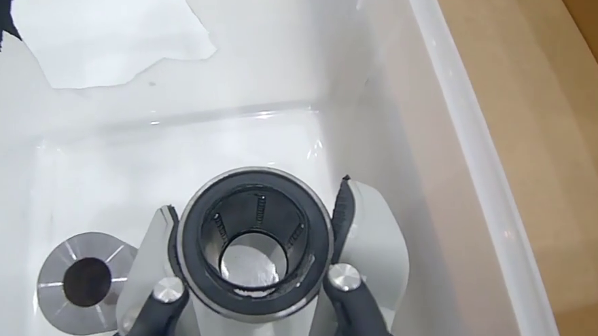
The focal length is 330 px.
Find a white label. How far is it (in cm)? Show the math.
Pixel: (110, 31)
Edge pixels: (27, 43), (194, 14)
Apparent size = √((194 - 27)² + (43 - 14)²) = 169 px
True size ≈ 7.0 cm
Depth = focal length × true size / apparent size = 330 × 7.0 / 169 = 13.7 cm
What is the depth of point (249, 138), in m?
0.20
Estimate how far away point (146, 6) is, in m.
0.12
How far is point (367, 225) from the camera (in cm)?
10.1
